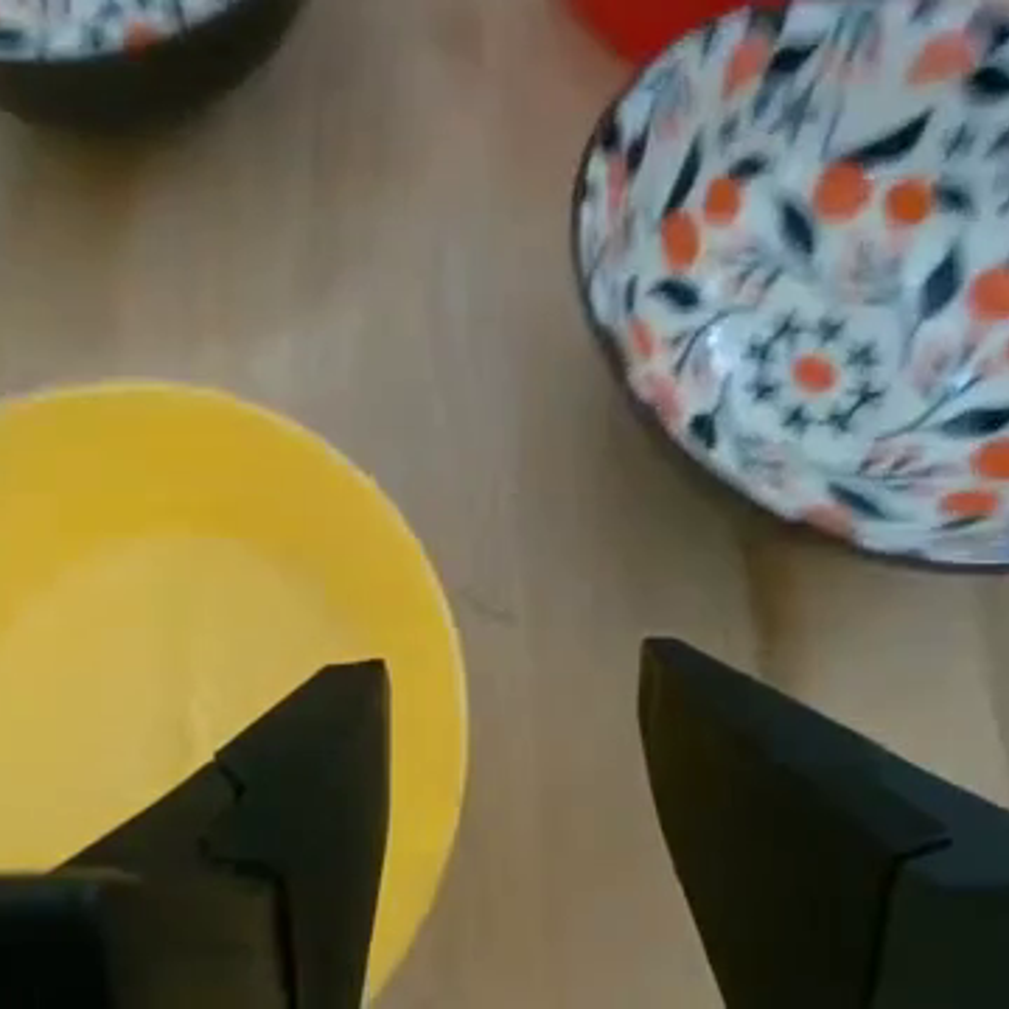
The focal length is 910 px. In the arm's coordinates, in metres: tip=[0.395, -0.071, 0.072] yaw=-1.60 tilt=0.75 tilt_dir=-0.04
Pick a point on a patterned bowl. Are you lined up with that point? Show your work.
Patterned bowl: at (929, 270)
Spot straight below the gripper: (470, 760)
Gap right in the picture: about 0.103 m
Gap up in the picture: about 0.103 m
Picture right, in the arm's axes = (cos(yaw), sin(yaw)) = (cos(-1.60), sin(-1.60)) = (-0.029, -1.000)
Picture up, in the arm's axes = (-sin(yaw), cos(yaw)) = (1.000, -0.029)
Move = gap right * picture right + gap up * picture up = 0.103 * (-0.029, -1.000) + 0.103 * (1.000, -0.029) = (0.100, -0.106) m
Goal = tip + move = (0.395, -0.071) + (0.100, -0.106) = (0.495, -0.177) m
Length of the move = sqrt(0.100^2 + (-0.106)^2) = 0.146 m
Lined up (within 0.02 m)? 0.146 >= 0.02, so no
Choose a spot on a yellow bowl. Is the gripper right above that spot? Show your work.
Yellow bowl: at (124, 550)
Spot straight below the gripper: (470, 760)
Gap right in the picture: about -0.073 m
Gap up in the picture: about 0.043 m
Picture right, in the arm's axes = (cos(yaw), sin(yaw)) = (cos(-1.60), sin(-1.60)) = (-0.029, -1.000)
Picture up, in the arm's axes = (-sin(yaw), cos(yaw)) = (1.000, -0.029)
Move = gap right * picture right + gap up * picture up = -0.073 * (-0.029, -1.000) + 0.043 * (1.000, -0.029) = (0.045, 0.072) m
Goal = tip + move = (0.395, -0.071) + (0.045, 0.072) = (0.440, 0.001) m
Length of the move = sqrt(0.045^2 + 0.072^2) = 0.085 m
Lined up (within 0.02 m)? 0.085 >= 0.02, so no
